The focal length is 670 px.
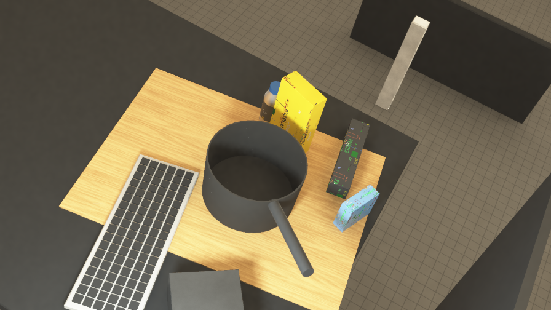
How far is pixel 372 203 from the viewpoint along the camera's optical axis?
1.38 metres

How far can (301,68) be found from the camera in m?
2.93

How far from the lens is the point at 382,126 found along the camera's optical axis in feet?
5.21

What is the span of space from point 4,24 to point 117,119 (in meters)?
0.38

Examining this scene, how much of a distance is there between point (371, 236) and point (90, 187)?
1352 millimetres

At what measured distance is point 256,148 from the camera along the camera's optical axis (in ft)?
4.69

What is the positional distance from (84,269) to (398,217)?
1550 mm

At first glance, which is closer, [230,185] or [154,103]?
[230,185]

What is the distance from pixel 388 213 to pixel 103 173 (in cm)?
142.2

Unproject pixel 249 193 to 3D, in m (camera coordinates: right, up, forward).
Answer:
(-0.054, -0.079, 1.390)

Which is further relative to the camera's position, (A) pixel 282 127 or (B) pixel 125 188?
(A) pixel 282 127

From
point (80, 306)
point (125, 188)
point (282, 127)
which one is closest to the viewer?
point (80, 306)

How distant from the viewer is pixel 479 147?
111.83 inches

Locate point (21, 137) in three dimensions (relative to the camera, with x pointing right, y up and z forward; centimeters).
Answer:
(-52.0, 3.6, 137.8)

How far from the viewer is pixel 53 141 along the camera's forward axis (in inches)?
54.61

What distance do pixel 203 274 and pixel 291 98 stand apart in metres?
0.41

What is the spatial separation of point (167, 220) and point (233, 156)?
222mm

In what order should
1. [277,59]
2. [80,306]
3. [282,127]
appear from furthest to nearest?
1. [277,59]
2. [282,127]
3. [80,306]

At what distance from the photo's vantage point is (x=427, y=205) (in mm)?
2595

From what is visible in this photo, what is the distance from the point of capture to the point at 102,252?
1231mm

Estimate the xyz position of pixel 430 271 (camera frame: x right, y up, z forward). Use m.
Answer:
(0.554, -0.418, 2.409)

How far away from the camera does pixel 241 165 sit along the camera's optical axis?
4.693ft
